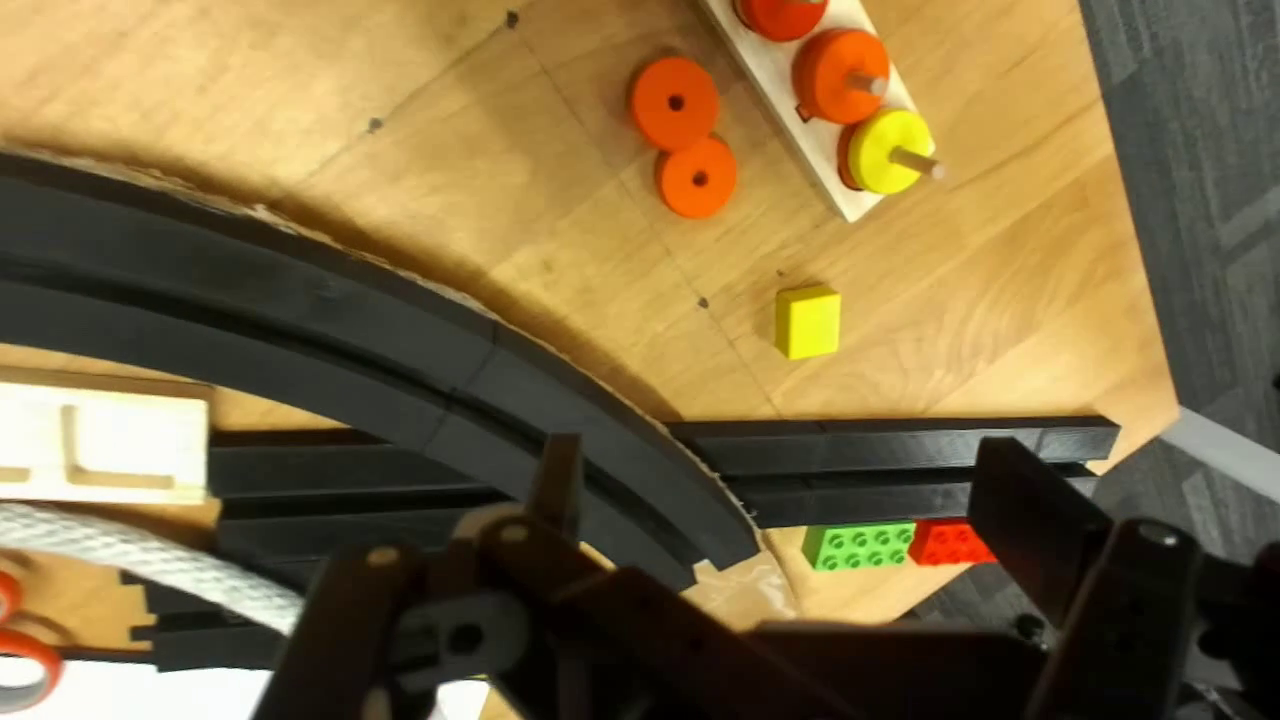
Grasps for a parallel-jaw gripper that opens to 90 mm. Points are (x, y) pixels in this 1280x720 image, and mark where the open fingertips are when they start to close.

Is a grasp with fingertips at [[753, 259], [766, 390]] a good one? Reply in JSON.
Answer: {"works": false, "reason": "slips"}

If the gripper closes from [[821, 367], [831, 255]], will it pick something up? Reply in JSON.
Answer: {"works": true}

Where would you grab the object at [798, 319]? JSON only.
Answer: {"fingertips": [[756, 327], [845, 308]]}

